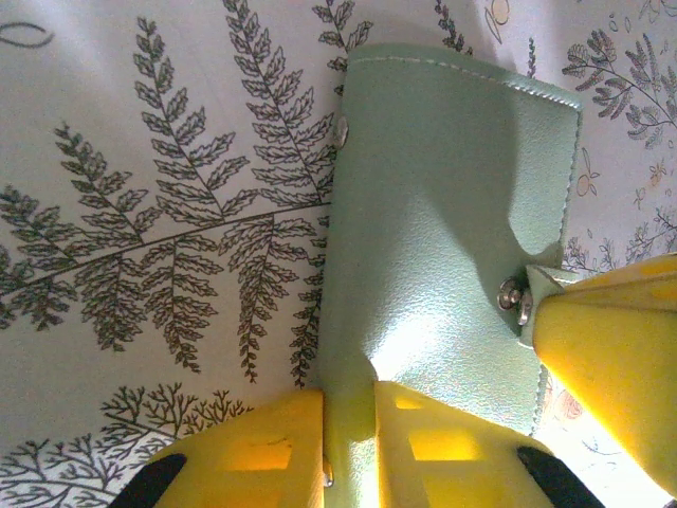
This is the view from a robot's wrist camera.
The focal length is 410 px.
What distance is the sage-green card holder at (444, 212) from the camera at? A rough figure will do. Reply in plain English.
Estimated at 89 millimeters.
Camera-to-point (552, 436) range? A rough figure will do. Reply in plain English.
176 millimeters or so.
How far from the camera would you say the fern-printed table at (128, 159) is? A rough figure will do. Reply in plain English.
The fern-printed table at (128, 159) sits about 67 millimeters away.
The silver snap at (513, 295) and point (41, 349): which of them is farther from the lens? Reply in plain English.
The silver snap at (513, 295), by depth.
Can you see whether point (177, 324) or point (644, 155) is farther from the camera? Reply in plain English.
Point (644, 155) is more distant.
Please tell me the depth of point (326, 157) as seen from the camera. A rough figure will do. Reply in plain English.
Looks like 88 millimeters.
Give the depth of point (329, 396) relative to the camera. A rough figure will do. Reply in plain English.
Somewhere near 89 millimeters.
